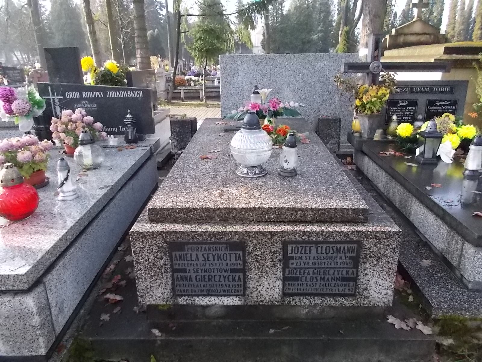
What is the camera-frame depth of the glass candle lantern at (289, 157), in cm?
189.7
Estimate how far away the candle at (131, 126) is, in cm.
295.8
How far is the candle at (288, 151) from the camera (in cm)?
189.7
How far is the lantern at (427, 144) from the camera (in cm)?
254.1
